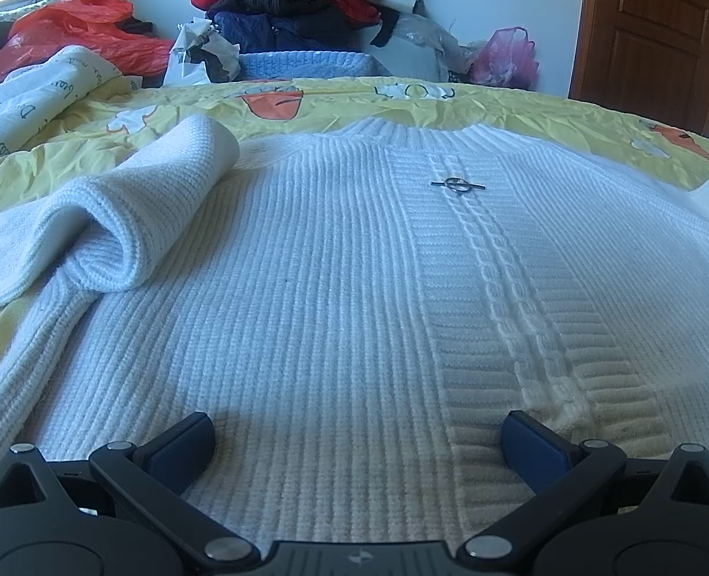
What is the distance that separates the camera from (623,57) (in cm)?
168.3

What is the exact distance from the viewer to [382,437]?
0.443ft

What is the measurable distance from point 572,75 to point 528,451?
2.296 metres

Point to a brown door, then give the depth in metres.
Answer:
[656,18], 1.503 metres

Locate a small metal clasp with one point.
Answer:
[457,185]

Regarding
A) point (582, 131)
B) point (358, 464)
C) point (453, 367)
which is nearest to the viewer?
point (358, 464)

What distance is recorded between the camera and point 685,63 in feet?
5.211

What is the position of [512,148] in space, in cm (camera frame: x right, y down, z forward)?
(13.0, -11.6, 34.0)

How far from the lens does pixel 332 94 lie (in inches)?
19.73

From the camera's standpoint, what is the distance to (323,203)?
0.858 feet

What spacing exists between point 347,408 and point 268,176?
0.185 m

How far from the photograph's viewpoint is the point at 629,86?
175.9 centimetres

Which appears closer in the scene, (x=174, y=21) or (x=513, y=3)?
(x=513, y=3)

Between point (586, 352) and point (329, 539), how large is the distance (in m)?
0.127

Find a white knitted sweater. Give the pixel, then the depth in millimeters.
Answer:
[341,285], 199 millimeters

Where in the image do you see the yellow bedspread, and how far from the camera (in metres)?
(11, 180), 0.303 metres

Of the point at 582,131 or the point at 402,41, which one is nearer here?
the point at 582,131

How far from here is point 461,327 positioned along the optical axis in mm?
179

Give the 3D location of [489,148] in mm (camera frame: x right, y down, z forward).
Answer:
(110, -115, 342)

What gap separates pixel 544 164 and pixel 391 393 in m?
0.261

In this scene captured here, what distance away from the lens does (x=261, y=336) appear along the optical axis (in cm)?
17.0
